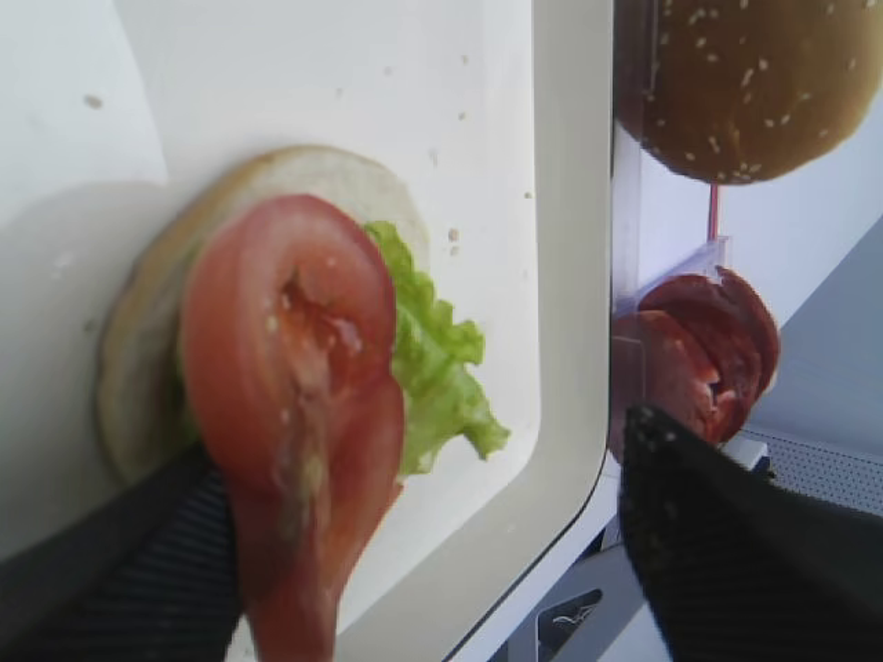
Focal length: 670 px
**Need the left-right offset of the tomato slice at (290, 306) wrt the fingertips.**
Probably 0.025 m to the left.

